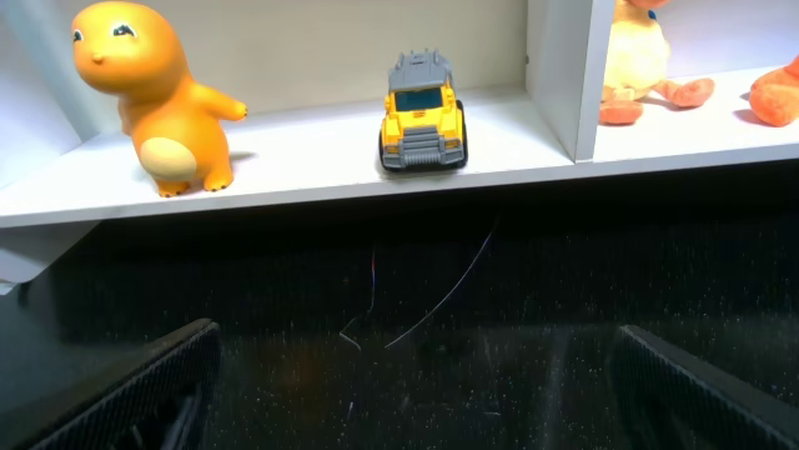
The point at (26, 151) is 2.0 centimeters above the shelf.
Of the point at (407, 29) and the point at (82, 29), the point at (82, 29) is higher.
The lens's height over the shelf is 13.8 centimeters.
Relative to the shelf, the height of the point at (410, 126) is 4.1 centimeters.
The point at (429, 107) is 4.7 centimeters above the shelf.
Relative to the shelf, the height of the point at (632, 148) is 0.0 centimeters.
